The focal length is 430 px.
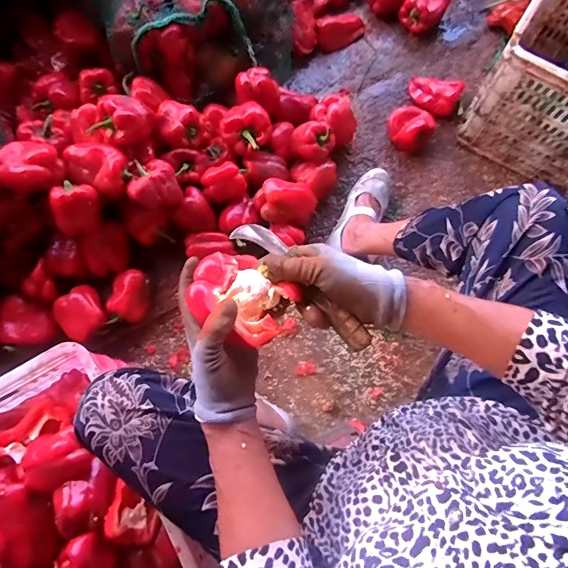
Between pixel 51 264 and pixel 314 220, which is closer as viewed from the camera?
pixel 51 264

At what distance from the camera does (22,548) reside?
0.60 m

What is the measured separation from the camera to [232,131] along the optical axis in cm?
90.8

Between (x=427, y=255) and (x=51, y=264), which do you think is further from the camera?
(x=51, y=264)

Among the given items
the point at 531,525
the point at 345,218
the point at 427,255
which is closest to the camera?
the point at 531,525

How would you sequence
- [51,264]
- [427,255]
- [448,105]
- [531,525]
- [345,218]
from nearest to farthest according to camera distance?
1. [531,525]
2. [427,255]
3. [51,264]
4. [345,218]
5. [448,105]

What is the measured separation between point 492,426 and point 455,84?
896 millimetres

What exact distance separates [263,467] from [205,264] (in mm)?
215

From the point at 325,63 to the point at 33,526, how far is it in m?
1.15

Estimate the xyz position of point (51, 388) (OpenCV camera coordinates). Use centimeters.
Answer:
(-38.5, 17.2, 71.3)

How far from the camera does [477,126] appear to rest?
3.400 ft

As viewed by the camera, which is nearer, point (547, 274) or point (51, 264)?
point (547, 274)

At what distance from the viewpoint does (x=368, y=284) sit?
1.348 ft

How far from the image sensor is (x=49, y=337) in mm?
870

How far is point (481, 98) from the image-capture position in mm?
964

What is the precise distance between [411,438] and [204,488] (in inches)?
9.05

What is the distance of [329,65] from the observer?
1.13 metres

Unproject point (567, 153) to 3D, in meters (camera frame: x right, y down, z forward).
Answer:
(0.626, -0.288, 0.952)

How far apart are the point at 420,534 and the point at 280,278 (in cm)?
24.2

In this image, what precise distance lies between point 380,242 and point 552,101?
44.8 cm

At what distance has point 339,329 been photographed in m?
0.43

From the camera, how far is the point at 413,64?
1183mm

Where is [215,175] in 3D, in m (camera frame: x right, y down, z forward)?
(-0.144, -0.228, 0.901)
